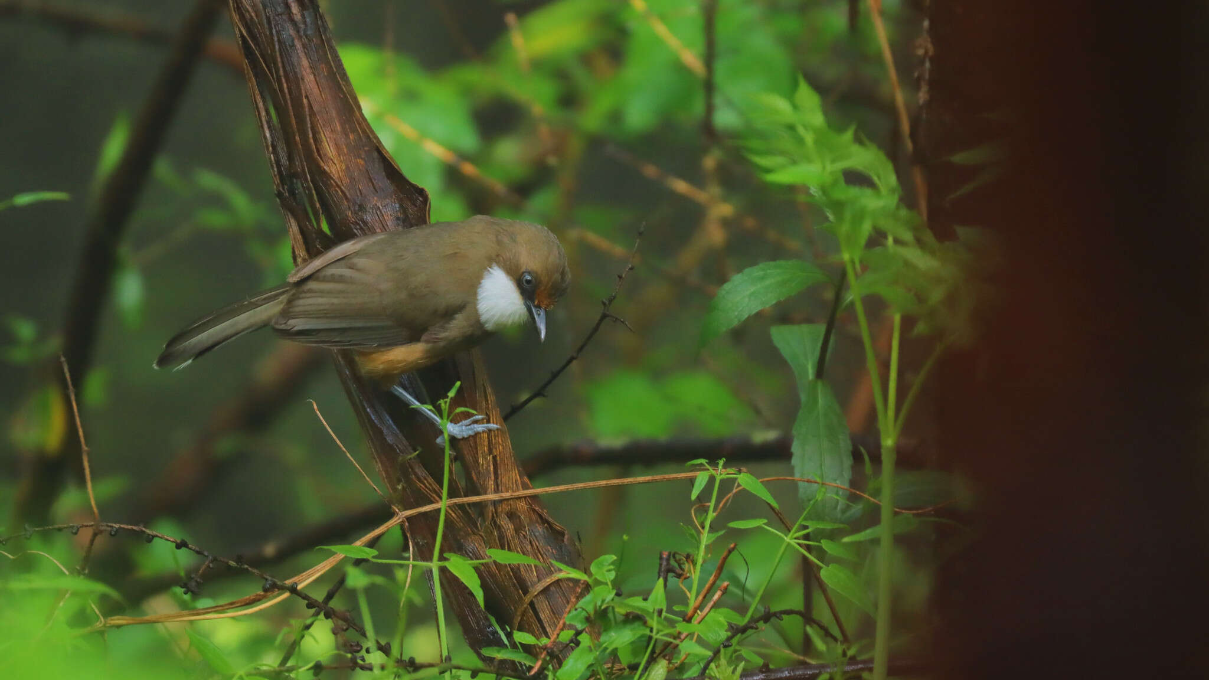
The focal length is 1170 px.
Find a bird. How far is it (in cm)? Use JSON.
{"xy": [401, 299], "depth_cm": 68.4}
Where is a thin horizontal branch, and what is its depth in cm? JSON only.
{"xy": [688, 453], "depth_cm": 79.2}
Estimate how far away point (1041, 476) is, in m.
0.304
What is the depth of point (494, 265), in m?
0.717
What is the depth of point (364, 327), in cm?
67.3
